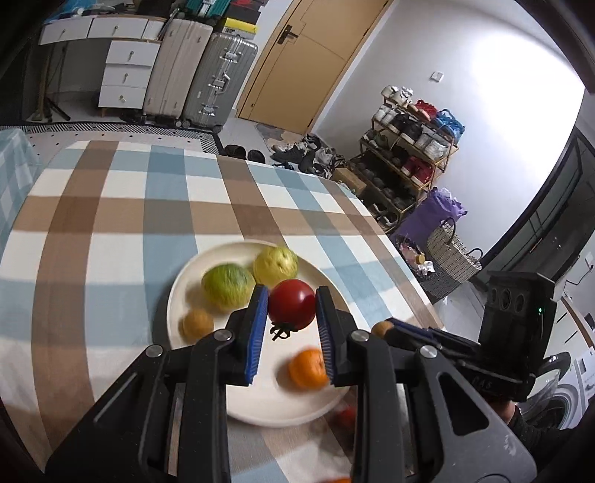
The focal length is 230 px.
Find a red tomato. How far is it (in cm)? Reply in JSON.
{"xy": [291, 304], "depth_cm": 11.8}
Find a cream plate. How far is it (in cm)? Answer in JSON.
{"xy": [260, 404], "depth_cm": 15.5}
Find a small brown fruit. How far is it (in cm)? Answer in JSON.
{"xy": [195, 323], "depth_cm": 16.4}
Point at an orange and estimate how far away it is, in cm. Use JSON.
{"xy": [308, 368], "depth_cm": 17.3}
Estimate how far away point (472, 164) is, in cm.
124.8
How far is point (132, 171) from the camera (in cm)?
27.9
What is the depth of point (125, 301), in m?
0.165
